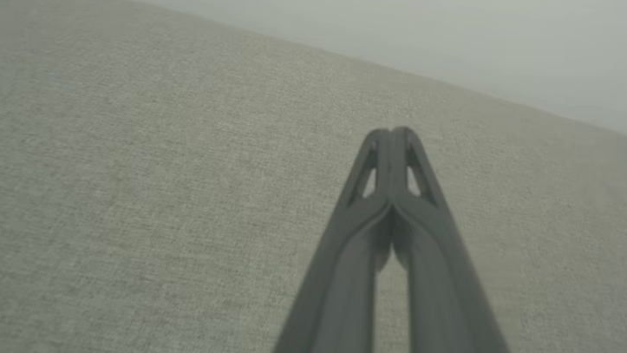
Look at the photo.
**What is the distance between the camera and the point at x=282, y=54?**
43 centimetres

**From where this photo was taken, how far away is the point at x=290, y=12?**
60 centimetres

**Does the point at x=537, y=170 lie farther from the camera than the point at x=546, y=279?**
yes

